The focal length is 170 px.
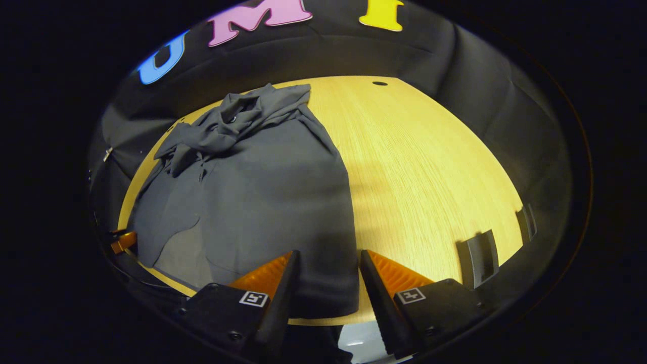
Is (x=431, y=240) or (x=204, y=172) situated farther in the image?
(x=204, y=172)

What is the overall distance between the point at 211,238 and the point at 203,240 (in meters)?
0.015

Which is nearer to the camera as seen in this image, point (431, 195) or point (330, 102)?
point (431, 195)

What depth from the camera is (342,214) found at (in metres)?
0.167

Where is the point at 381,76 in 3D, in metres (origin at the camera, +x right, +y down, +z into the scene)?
(0.232, -0.505, 0.485)

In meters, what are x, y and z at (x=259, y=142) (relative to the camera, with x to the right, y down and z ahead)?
(-0.116, -0.088, 0.262)

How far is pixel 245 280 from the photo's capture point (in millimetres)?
83

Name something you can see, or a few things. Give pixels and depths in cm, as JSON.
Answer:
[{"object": "crumpled sleeves", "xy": [237, 124], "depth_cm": 23.1}, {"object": "table", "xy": [429, 177], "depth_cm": 18.7}]

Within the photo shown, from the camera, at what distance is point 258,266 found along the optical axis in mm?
138

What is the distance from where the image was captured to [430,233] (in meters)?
0.142

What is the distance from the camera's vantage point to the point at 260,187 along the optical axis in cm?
19.9

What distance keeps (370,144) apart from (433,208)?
5.45 inches

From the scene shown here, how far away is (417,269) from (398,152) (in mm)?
180

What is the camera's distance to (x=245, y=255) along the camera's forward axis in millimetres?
146

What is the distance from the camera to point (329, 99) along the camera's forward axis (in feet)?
1.146

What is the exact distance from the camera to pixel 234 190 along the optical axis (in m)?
0.200

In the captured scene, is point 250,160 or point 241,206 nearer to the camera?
point 241,206

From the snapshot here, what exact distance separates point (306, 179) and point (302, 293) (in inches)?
5.85
